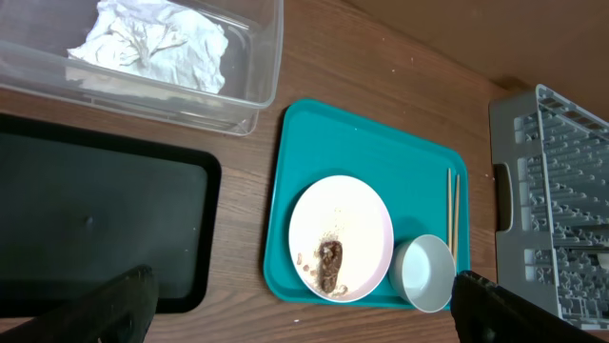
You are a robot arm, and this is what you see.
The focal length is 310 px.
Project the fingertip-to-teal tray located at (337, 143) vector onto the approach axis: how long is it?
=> 41.7cm.
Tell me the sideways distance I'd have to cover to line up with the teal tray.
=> 5.3cm right.
